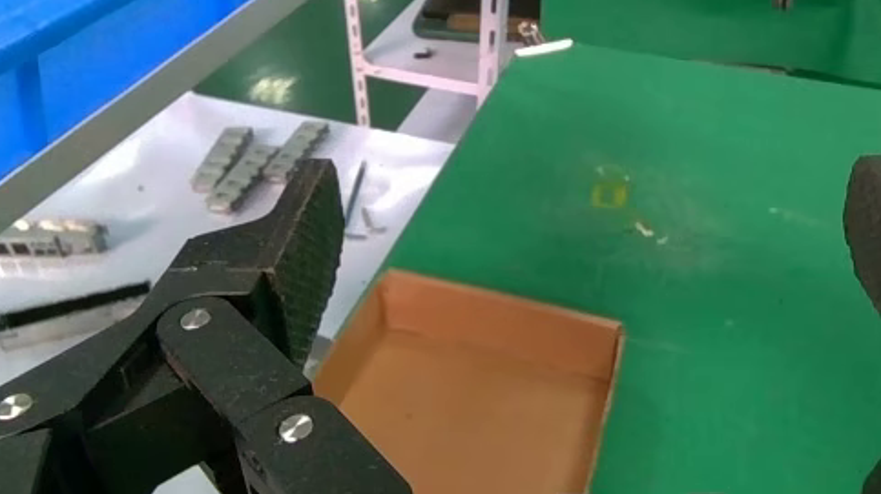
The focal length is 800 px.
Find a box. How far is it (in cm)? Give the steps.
Location: (473, 394)
Edge pixels: (320, 372), (600, 439)
Apparent size = sqrt((600 - 320)^2 + (439 - 372)^2) = 288 px
Actual size: about 19.4 cm
Distance from the camera = focal length * actual size / apparent size = 800 * 19.4 / 288 = 53.9 cm
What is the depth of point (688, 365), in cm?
58.8
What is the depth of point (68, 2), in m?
0.293
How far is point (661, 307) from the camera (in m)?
0.634
